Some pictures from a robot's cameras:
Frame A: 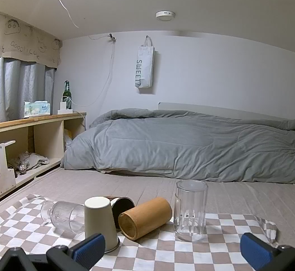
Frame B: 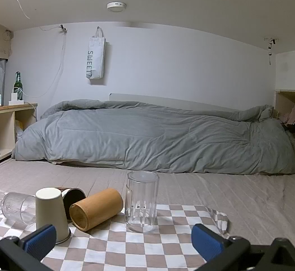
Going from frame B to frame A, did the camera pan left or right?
Left
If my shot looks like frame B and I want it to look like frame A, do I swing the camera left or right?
Left
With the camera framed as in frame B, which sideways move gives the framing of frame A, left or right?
Left
